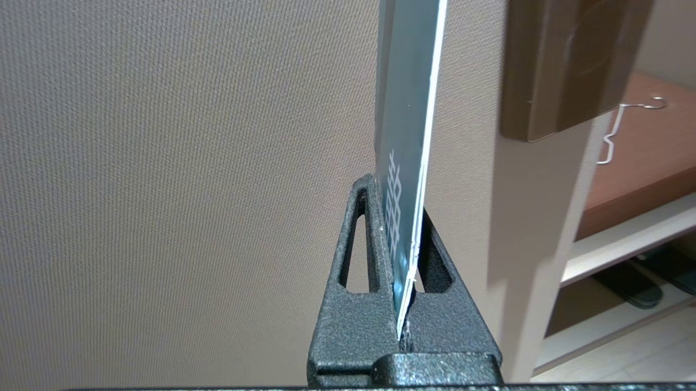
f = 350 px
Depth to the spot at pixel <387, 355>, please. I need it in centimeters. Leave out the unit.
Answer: 7.1
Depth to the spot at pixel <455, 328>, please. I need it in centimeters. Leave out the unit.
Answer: 8.0
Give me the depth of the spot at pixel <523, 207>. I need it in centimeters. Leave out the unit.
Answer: 28.1
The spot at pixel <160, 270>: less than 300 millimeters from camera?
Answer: yes
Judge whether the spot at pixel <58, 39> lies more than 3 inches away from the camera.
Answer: yes
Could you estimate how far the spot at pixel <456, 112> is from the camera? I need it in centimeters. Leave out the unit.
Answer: 20.5
